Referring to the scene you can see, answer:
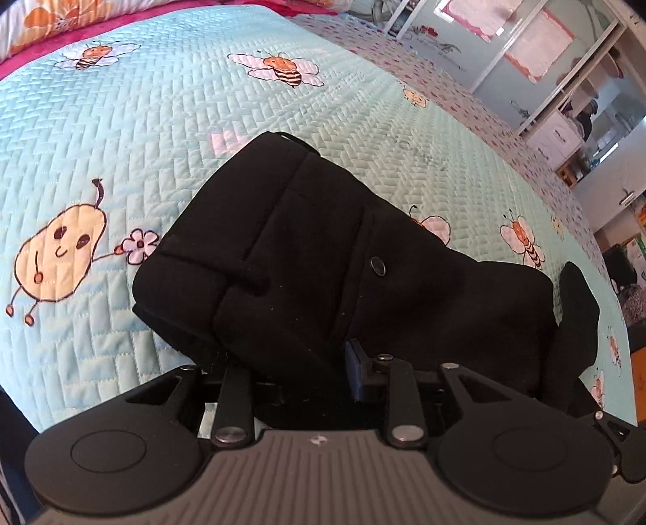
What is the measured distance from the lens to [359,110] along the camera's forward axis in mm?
460

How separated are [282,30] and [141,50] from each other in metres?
0.412

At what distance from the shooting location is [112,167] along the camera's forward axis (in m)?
0.219

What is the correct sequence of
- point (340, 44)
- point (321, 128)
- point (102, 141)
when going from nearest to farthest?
point (102, 141)
point (321, 128)
point (340, 44)

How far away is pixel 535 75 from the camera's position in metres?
1.416

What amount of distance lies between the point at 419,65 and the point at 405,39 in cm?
112.3

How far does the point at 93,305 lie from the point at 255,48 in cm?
55.0

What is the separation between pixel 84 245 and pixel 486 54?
2.489 meters

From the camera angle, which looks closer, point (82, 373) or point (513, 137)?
point (82, 373)

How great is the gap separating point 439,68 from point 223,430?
1.634 m

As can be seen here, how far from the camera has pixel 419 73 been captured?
88.4cm

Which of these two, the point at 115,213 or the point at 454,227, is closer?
the point at 115,213

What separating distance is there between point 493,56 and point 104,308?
2520mm

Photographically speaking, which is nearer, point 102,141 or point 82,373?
point 82,373

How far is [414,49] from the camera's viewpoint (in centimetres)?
168.7

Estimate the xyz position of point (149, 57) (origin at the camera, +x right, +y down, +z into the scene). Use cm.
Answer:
(-26.8, -34.4, 32.3)

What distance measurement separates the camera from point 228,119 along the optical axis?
0.314 meters

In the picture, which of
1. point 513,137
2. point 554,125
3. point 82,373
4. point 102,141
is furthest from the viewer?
point 554,125

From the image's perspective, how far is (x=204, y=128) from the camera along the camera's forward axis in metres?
0.290

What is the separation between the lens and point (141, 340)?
16.9 cm

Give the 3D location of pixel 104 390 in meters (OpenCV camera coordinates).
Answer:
(-0.134, 0.073, 0.141)

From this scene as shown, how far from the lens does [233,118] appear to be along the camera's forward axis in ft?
1.042

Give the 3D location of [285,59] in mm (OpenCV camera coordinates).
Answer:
(-64, -412, 468)
